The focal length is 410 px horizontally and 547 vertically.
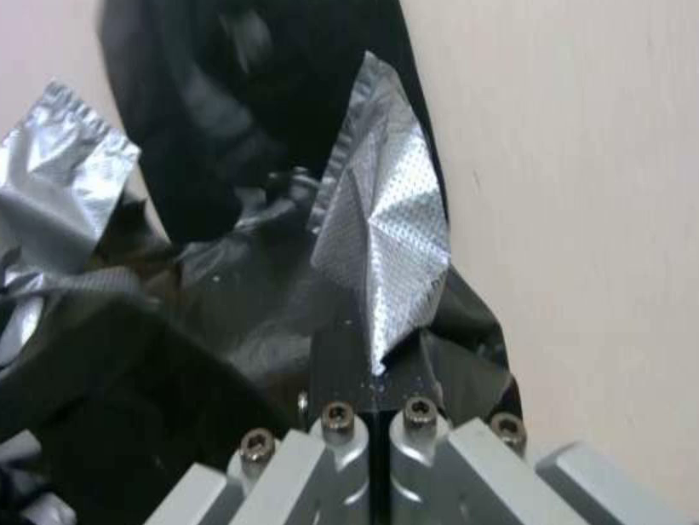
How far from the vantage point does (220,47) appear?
36.9cm

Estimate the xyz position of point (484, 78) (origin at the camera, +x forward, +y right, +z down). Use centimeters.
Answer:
(37.3, 11.8, -12.2)

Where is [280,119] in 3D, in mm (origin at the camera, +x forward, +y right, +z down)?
(387, -65, -101)

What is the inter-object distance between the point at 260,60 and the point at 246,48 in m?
0.014

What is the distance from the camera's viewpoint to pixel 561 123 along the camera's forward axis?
0.373m

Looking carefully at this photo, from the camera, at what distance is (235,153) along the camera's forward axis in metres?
0.400

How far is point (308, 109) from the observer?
1.251 feet

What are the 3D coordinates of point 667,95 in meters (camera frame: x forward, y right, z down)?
(0.350, 0.261, -0.103)

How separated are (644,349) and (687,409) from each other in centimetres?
7.5

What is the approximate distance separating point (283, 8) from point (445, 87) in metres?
0.153

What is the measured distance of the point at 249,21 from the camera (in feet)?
1.179

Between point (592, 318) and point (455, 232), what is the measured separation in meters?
0.155

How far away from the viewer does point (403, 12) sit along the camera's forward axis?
0.366 meters

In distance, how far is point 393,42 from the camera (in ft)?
1.170

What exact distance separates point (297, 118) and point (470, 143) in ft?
0.535

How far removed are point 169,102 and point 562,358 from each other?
1.484 feet

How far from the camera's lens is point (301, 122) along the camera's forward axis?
0.386 meters

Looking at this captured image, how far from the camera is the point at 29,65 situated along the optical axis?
45.1 centimetres
